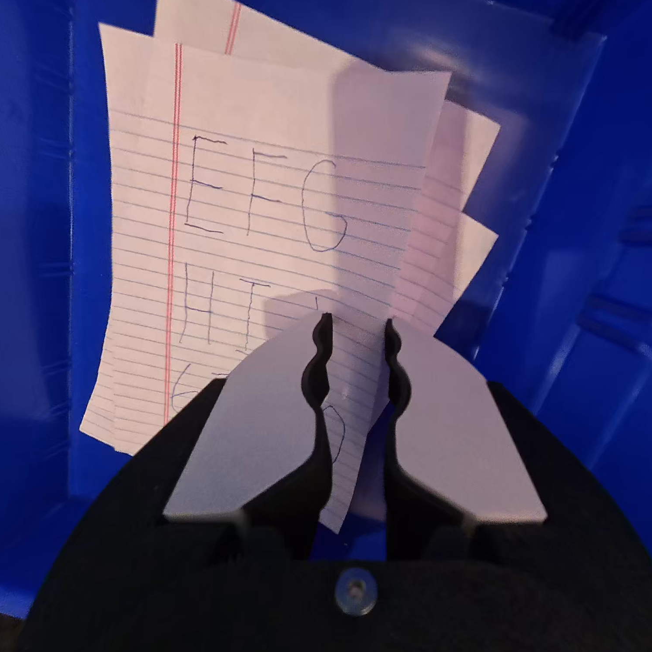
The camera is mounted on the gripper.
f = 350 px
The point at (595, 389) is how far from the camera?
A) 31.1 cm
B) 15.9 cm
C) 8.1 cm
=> C
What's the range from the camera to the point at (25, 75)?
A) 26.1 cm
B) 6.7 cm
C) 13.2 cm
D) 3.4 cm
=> C
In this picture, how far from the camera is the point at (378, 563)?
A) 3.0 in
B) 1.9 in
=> B
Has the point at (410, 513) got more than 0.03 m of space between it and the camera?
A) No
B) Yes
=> B
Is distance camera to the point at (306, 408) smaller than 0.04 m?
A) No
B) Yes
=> A
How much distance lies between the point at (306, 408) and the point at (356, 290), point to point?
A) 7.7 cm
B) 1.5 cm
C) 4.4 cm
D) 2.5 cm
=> A
